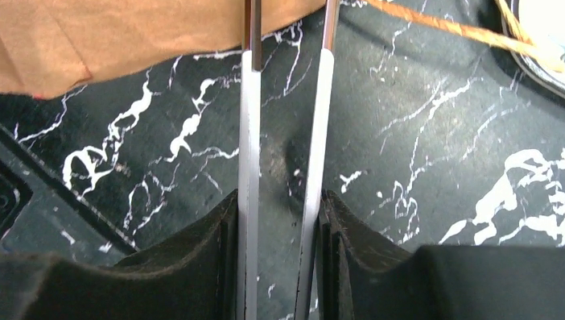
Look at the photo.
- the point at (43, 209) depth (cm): 25
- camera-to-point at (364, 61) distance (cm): 19
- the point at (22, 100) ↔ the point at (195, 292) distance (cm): 23
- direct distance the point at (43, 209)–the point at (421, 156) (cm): 25
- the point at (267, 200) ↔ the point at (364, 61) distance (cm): 10
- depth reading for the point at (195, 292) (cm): 7
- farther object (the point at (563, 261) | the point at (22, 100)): point at (22, 100)
